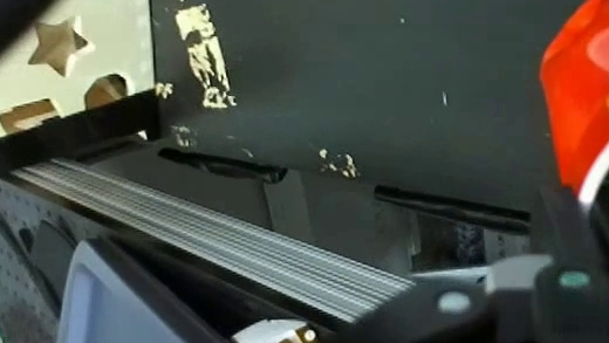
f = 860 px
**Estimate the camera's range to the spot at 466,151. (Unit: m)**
0.462

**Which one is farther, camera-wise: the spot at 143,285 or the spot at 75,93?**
spot at 75,93

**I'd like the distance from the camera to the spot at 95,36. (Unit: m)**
0.694

